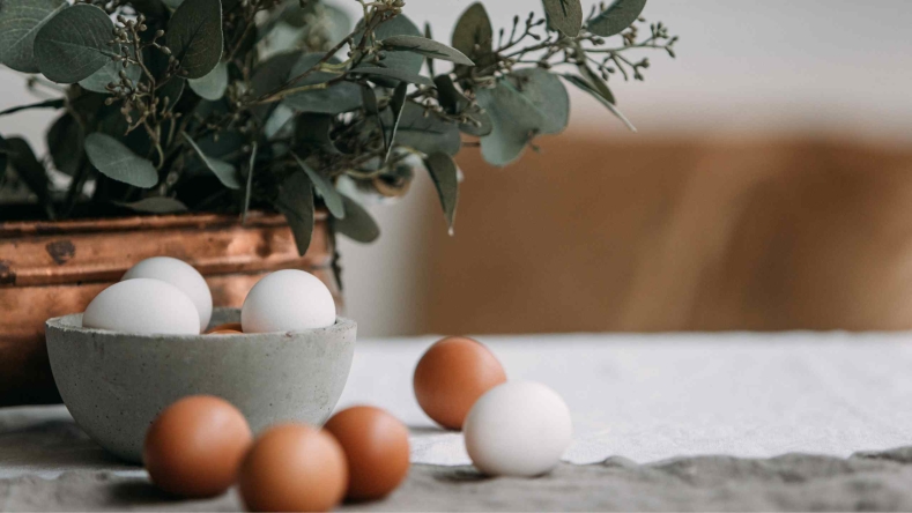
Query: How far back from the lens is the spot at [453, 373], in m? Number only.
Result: 0.66
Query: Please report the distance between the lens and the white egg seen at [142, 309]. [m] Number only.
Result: 0.55
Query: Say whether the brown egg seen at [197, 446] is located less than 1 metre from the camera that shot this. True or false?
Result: True
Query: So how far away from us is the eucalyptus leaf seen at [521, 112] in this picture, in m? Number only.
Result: 0.68
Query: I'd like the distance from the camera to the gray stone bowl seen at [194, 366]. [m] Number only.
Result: 0.54
